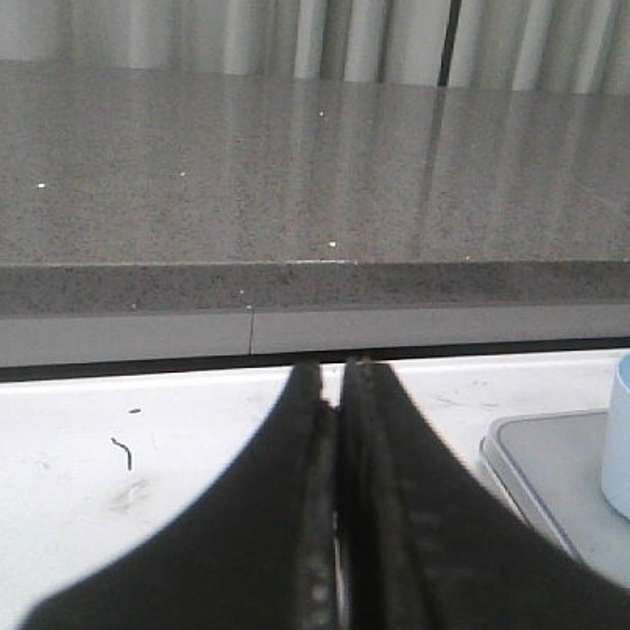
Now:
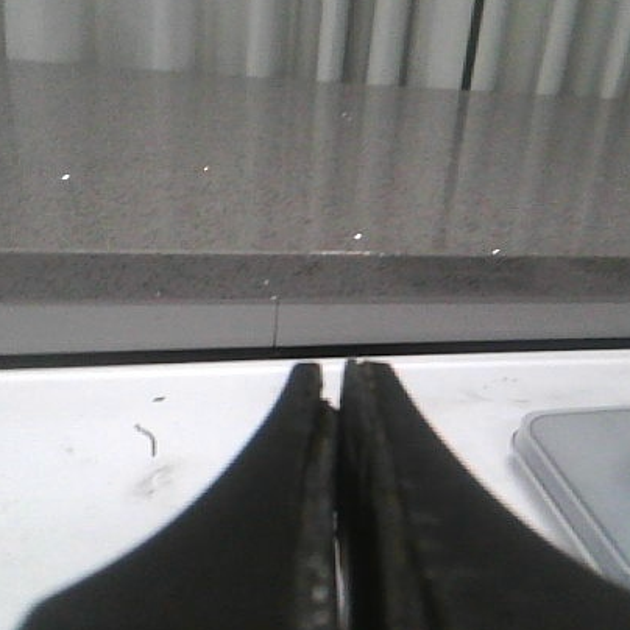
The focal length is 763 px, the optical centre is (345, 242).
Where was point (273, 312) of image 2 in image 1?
[248, 321]
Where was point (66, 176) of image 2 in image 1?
[41, 185]
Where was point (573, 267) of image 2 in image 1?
[542, 272]
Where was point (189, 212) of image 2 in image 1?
[164, 221]
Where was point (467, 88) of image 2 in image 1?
[443, 84]
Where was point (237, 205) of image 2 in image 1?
[213, 212]
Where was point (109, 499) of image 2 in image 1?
[86, 512]
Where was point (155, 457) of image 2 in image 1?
[131, 471]
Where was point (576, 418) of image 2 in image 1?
[542, 424]
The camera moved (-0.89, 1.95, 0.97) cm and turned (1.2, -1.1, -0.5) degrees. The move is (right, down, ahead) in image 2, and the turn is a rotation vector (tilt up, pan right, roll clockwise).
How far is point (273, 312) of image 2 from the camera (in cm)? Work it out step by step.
Match in image 1: (248, 321)
Lens distortion: small
Without the rotation = (248, 321) rotated by (-1.2, 1.1, 0.5) degrees = (262, 336)
Parallax in y = 336 − 312 = 24 px
Pixels from centre = 336 − 242 = 94 px
Depth = (focal length × move down − pixels from centre × move ahead) ÷ parallax = (763 × 1.95 − 94 × 0.97) ÷ 24 = (1487.85 − 91.18) ÷ 24 = 1396.67 ÷ 24 = 58.2 cm
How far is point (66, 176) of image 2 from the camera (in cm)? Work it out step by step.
Match in image 1: (41, 185)
Lens distortion: small
Without the rotation = (41, 185) rotated by (-1.2, 1.1, 0.5) degrees = (59, 199)
Parallax in y = 199 − 176 = 23 px
Pixels from centre = 199 − 242 = -43 px
Depth = (focal length × move down − pixels from centre × move ahead) ÷ parallax = (763 × 1.95 − (-43) × 0.97) ÷ 23 = (1487.85 − (-41.71)) ÷ 23 = 1529.56 ÷ 23 = 66.5 cm
